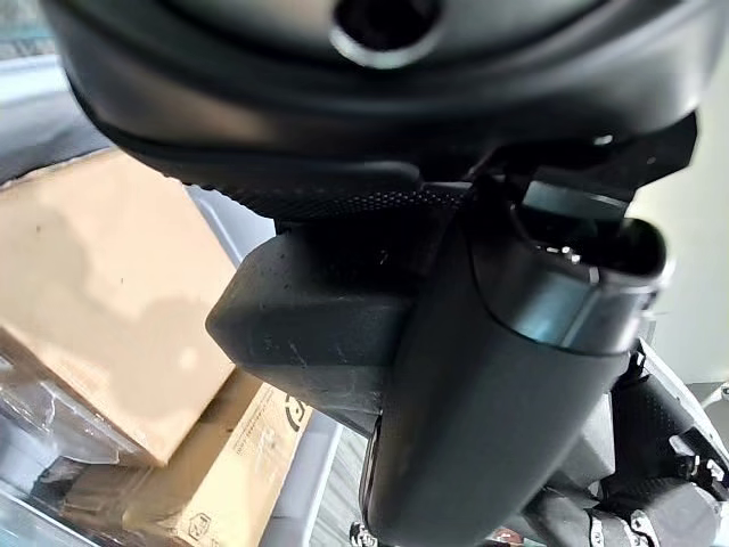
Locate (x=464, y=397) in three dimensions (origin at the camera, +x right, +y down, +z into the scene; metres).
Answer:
(0.017, 0.023, 0.071)

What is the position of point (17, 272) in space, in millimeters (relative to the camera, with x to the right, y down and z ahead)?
(-292, -10, 274)

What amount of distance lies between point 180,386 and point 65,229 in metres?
0.194

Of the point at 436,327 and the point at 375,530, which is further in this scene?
the point at 375,530

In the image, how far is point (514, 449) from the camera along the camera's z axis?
7.5cm

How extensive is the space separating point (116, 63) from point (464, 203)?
2.42 inches

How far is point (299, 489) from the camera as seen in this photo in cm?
48.1

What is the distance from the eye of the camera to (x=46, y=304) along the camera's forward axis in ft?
0.950

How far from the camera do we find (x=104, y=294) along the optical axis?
1.094ft

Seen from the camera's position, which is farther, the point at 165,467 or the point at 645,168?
the point at 165,467

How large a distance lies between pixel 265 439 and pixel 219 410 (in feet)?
0.236

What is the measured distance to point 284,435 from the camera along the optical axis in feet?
1.590

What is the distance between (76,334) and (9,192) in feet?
0.419

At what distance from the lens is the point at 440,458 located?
0.265 feet

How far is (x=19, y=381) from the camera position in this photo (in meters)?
0.314

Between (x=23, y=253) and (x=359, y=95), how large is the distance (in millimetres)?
369

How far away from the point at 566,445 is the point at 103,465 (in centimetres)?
51.3

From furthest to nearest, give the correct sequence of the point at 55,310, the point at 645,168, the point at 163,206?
the point at 163,206 > the point at 55,310 > the point at 645,168

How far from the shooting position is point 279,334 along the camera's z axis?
87mm

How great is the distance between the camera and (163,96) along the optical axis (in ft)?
0.167

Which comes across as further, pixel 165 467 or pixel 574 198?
pixel 165 467

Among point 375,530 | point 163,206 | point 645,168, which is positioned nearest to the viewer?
point 645,168

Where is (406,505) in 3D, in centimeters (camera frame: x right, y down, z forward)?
(0.7, 5.9, 9.3)
